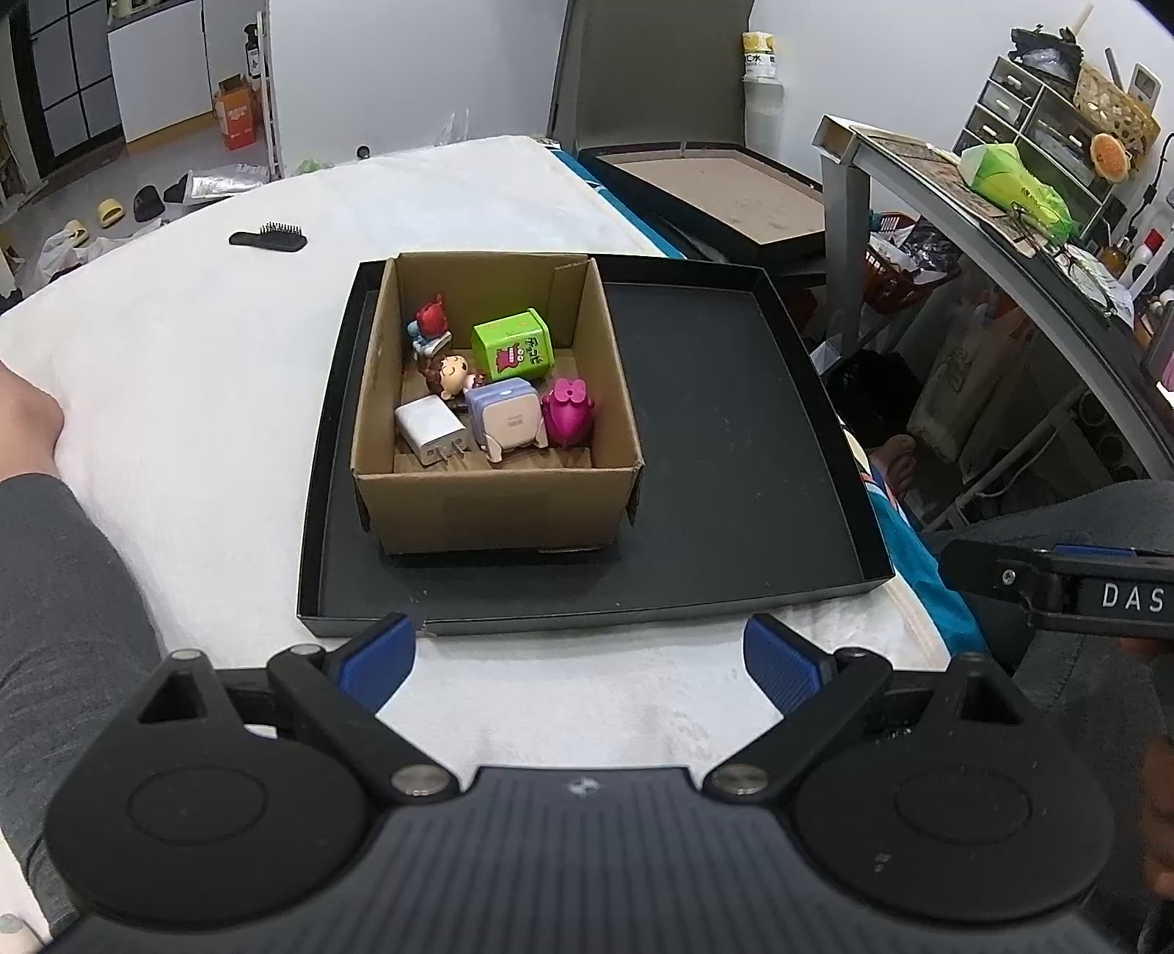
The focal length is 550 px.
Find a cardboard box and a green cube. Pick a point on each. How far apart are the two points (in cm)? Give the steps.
Cardboard box: pixel (552, 498), depth ≈ 30.5 cm
Green cube: pixel (511, 346), depth ≈ 39.5 cm
Offset in the image plane ≈ 11.7 cm
Depth offset = 39.5 - 30.5 = 9.0 cm
Straight-line distance = sqrt(offset in the image plane^2 + depth offset^2) = sqrt(11.7^2 + 9.0^2) = 14.8 cm
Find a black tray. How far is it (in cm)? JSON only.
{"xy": [756, 511], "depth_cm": 41.9}
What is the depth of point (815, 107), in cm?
79.8
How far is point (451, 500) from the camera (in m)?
0.294
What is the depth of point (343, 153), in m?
1.360
